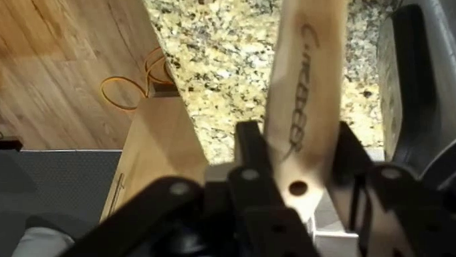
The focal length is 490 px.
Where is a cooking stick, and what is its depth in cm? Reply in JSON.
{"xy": [303, 94], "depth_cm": 14.3}
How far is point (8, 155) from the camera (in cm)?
250.5
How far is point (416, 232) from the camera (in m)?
0.096
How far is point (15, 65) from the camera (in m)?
1.944
